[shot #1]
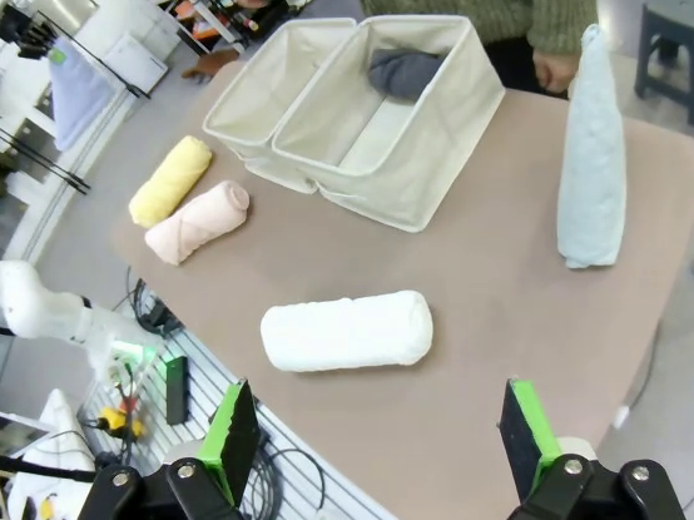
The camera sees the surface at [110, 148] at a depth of 3776 millimetres.
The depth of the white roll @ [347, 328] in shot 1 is 522 millimetres.
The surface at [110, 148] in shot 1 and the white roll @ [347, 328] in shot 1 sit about 4090 millimetres from each other.
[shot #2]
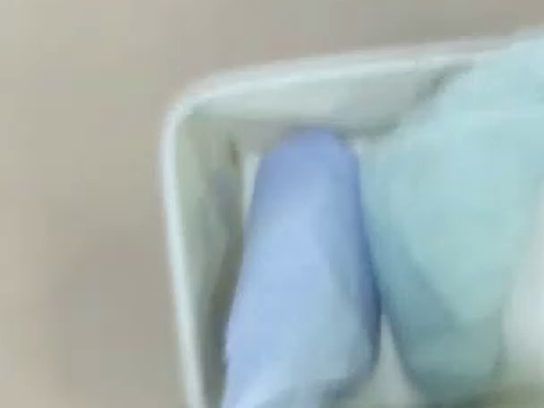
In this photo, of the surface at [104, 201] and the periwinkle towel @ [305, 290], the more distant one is the surface at [104, 201].
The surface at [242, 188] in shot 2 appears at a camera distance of 469 millimetres.
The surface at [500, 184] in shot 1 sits 585 millimetres from the camera.
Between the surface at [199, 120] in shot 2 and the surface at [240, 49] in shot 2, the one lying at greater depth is the surface at [240, 49] in shot 2.
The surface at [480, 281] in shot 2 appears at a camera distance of 334 millimetres.
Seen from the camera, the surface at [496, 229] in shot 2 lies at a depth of 311 millimetres.
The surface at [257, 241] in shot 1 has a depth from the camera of 787 millimetres.
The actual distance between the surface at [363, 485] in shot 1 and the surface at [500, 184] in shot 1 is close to 429 millimetres.
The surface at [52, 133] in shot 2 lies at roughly 507 millimetres from the camera.
